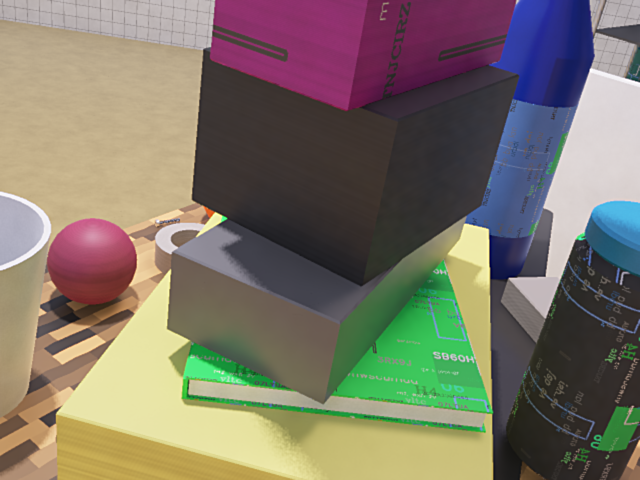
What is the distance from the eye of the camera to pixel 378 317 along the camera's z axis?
31.0cm

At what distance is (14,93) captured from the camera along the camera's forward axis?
2552 mm

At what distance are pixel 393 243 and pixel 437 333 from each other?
65mm

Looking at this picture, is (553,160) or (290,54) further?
(553,160)

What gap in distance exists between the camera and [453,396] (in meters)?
0.30

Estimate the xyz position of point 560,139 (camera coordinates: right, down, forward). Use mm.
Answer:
(183, -76, 547)

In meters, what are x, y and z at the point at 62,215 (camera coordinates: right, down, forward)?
(-0.665, -0.063, 1.857)

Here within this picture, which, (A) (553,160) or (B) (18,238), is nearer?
(B) (18,238)

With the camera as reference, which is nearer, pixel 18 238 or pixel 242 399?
pixel 242 399

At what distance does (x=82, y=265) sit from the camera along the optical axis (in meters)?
0.45

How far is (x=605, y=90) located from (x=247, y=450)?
71.0 centimetres

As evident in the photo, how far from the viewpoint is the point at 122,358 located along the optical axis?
0.30 metres

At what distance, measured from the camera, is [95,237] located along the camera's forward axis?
453 mm

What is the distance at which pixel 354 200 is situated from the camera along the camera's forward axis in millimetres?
273

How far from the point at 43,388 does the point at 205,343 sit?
0.519 ft

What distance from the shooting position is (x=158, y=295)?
34.7 cm

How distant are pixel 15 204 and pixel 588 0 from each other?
1.334 ft

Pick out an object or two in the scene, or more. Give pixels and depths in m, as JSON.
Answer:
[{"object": "ball", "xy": [92, 261], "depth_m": 0.448}]
